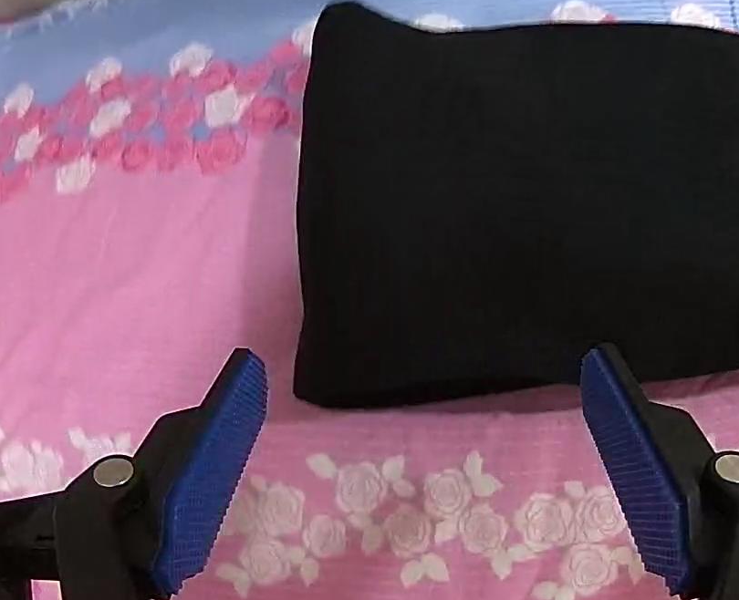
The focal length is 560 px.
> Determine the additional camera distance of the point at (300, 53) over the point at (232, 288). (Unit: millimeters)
73 mm.
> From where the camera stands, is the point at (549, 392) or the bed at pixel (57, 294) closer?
The point at (549, 392).
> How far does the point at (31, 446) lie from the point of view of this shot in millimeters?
292 mm.
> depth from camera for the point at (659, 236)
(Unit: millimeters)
256 mm.
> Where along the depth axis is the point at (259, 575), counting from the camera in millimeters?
245 mm.
